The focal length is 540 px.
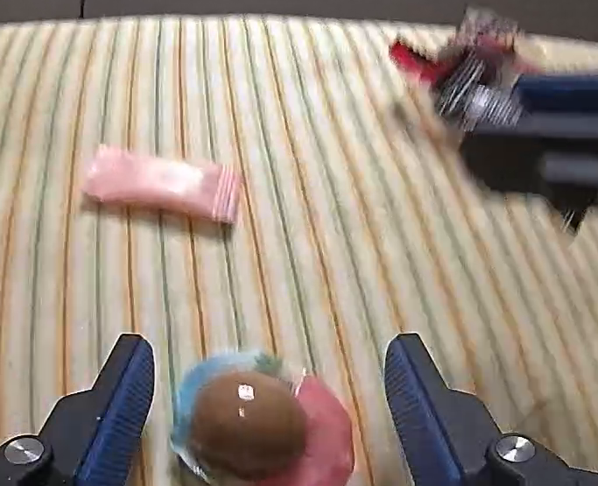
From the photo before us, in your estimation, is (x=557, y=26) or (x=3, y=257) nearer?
(x=3, y=257)

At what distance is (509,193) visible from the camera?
0.377 ft

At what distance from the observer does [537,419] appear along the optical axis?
144 millimetres

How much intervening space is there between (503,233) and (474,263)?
2.0cm

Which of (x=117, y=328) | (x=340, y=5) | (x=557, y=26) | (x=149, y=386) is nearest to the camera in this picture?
(x=149, y=386)

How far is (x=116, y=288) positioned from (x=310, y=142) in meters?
0.09

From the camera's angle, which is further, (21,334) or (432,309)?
(432,309)

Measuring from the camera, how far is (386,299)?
15.9 centimetres

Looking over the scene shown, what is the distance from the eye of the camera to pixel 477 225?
18.2 centimetres

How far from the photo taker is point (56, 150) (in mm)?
167

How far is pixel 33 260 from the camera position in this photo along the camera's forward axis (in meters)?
0.14

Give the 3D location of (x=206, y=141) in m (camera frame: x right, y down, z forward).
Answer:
(-0.032, -0.035, 0.180)

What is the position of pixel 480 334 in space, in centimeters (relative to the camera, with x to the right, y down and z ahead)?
(5.6, 2.8, 15.7)

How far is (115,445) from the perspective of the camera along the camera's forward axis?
0.295ft

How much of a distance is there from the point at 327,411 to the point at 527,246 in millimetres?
98

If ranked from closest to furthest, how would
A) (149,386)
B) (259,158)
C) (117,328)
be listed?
(149,386) → (117,328) → (259,158)

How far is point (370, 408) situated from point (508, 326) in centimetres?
5.5

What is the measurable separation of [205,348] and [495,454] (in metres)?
0.08

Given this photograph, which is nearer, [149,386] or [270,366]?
[149,386]

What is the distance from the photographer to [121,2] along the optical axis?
507mm

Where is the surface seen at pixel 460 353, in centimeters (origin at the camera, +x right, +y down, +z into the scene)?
(4.8, 3.3, 15.3)

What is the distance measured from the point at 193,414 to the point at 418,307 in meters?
0.08

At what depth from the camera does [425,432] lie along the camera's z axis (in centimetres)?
9.1
